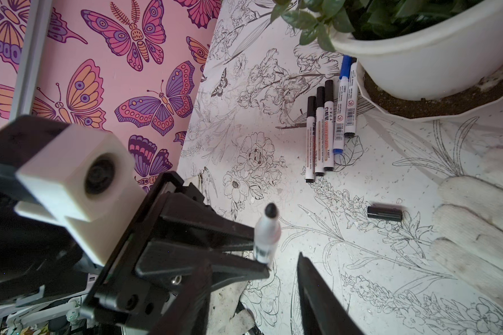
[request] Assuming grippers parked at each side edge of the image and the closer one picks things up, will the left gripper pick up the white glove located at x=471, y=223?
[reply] No
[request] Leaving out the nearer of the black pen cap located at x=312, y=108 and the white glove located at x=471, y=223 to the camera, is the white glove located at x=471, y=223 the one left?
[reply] No
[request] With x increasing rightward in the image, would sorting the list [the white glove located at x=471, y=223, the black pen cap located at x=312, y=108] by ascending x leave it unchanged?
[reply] No
